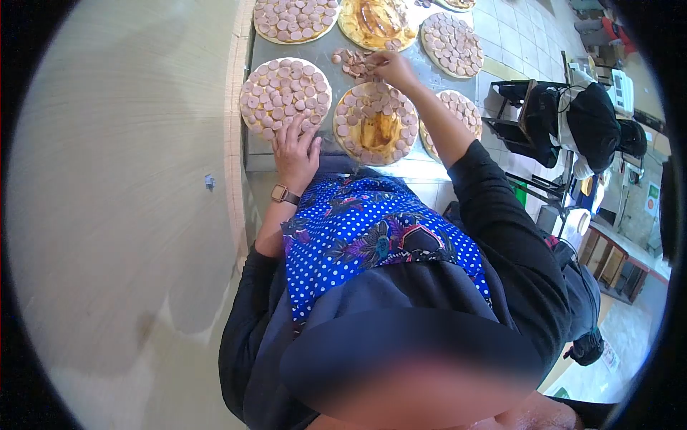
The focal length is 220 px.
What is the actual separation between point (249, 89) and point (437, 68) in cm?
47.4

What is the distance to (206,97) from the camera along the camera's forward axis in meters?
0.304

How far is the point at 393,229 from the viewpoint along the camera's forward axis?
231 millimetres

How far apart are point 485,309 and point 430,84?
0.537 metres

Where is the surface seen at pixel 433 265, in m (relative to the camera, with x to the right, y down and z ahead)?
(0.087, 0.051, 0.194)

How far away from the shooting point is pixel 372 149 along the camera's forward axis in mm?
491

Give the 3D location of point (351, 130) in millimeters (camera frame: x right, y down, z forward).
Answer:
(19, -183, 471)

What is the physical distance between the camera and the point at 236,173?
487 mm

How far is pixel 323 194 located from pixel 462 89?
1.589 feet

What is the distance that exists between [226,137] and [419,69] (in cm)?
51.0

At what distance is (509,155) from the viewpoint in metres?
1.403

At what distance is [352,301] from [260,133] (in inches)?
16.14

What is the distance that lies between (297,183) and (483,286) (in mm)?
350

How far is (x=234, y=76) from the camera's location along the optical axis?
39.6 cm

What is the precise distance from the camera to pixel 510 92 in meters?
1.186

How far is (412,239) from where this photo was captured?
0.714 feet

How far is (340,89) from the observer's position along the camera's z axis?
456 millimetres

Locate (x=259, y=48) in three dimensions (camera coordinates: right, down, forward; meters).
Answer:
(-0.197, -0.387, 0.384)
